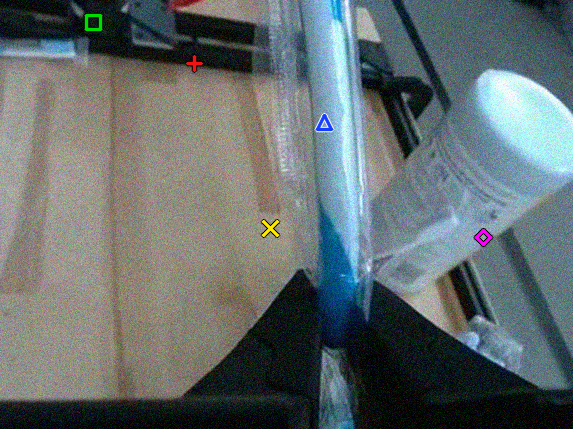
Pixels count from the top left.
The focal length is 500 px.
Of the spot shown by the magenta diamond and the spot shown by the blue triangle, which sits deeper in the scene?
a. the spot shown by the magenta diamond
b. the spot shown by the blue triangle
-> a. the spot shown by the magenta diamond
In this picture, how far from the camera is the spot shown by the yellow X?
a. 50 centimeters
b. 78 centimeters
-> a. 50 centimeters
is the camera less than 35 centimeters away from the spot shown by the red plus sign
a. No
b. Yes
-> a. No
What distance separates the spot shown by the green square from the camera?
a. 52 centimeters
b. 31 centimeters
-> a. 52 centimeters
